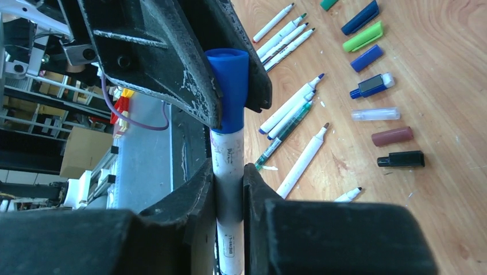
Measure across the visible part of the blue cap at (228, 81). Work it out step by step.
Physical span ≈ 3.2 cm
Endpoints: (226, 49), (233, 132)
Apparent span = √((233 - 226)² + (132 - 49)²) = 83 px
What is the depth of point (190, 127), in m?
0.512
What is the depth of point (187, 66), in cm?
8.5
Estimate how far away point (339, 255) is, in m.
0.030
